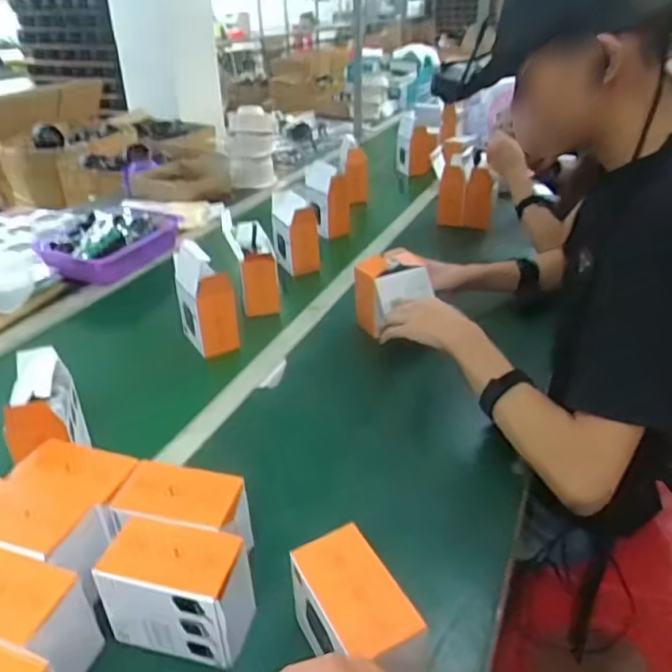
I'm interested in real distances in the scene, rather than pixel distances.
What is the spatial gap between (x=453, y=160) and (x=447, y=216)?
5.61 inches

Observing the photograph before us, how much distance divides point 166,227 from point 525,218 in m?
0.826

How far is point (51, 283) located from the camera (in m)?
1.143

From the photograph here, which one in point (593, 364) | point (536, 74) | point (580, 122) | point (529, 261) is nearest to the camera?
point (536, 74)

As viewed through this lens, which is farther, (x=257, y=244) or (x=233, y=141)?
(x=233, y=141)

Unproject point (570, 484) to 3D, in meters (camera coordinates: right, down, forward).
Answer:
(0.253, 0.160, 0.611)

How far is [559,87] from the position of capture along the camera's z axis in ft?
2.262

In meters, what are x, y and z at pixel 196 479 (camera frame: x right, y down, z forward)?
(-0.136, 0.139, 0.552)

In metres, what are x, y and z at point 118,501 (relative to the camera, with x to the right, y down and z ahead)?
(-0.205, 0.156, 0.534)

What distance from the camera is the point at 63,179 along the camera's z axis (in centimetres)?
235.1

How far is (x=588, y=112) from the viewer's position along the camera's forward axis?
76.2 centimetres

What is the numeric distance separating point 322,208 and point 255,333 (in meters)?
0.462

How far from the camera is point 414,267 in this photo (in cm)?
95.8

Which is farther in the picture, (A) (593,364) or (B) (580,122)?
(A) (593,364)

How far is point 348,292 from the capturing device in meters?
1.100

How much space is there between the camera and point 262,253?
1.086m

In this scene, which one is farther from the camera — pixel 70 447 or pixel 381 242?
pixel 381 242

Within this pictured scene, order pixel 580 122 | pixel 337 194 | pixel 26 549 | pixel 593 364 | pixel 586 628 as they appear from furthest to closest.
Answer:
pixel 337 194 → pixel 593 364 → pixel 586 628 → pixel 580 122 → pixel 26 549

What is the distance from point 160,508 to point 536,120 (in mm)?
653

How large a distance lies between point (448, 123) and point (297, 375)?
186.8 centimetres

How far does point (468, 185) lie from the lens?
1386 mm

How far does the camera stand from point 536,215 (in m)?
1.272

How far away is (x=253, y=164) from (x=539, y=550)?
135.7 centimetres
